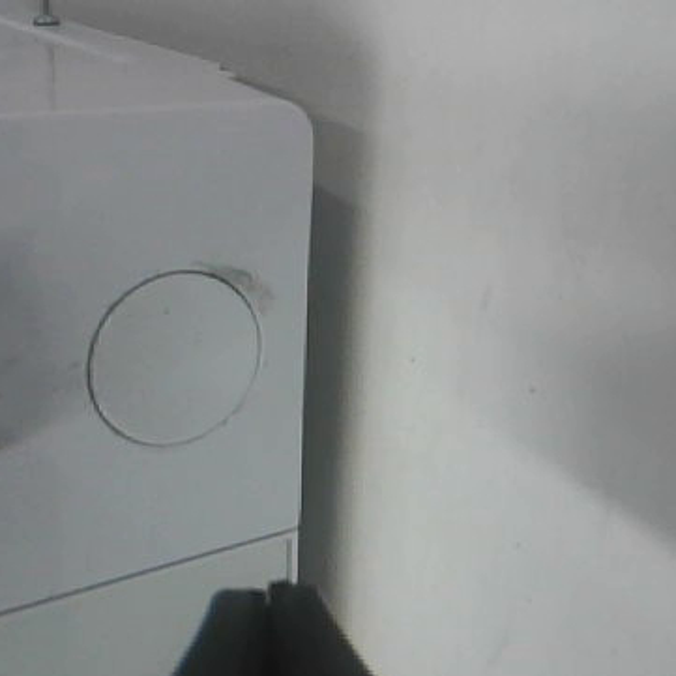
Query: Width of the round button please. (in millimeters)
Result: 36 mm
